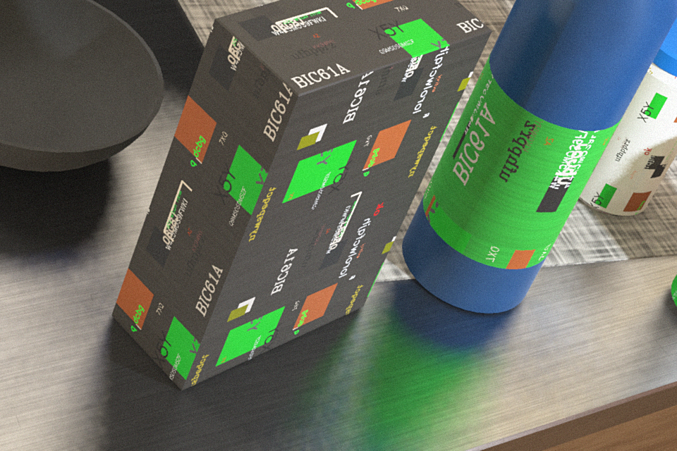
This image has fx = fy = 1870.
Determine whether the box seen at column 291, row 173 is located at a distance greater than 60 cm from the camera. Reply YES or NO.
YES
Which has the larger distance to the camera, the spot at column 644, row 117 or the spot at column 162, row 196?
spot at column 644, row 117
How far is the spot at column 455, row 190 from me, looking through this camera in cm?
114.8
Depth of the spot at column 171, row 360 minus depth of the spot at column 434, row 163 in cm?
-23.6
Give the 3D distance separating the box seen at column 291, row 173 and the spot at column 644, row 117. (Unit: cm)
36.5
